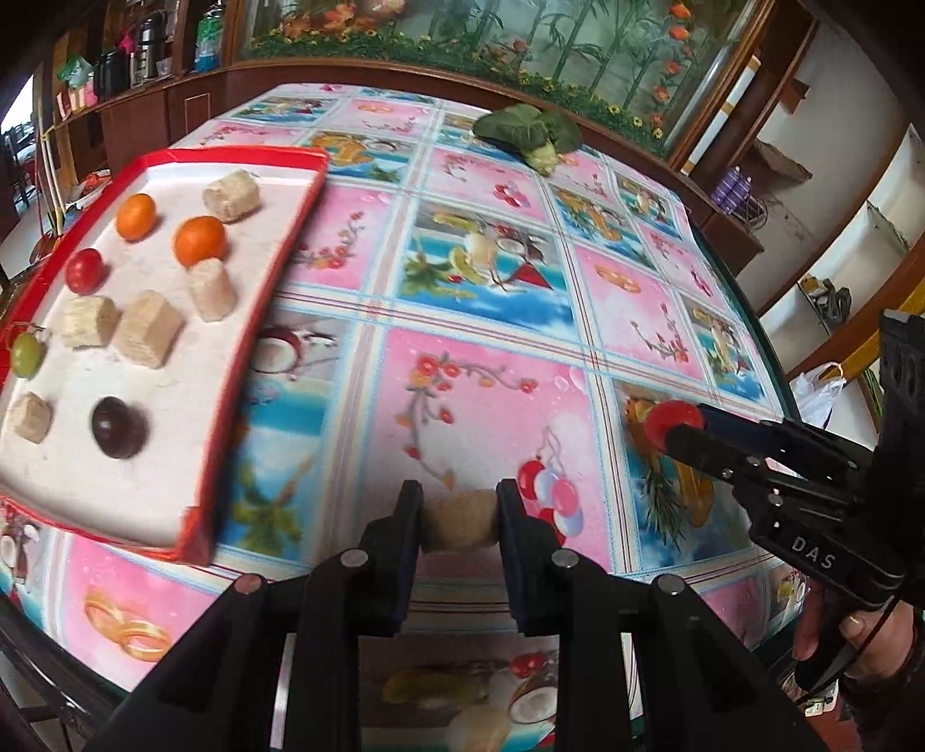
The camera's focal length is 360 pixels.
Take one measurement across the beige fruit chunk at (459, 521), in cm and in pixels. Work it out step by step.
Actual size ≈ 1.8 cm
Edge pixels: (457, 493), (462, 550)
Size in pixels = √((462 - 457)² + (550 - 493)²) = 57 px
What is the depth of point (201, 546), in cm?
9.4
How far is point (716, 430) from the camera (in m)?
0.160
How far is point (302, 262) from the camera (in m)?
0.194
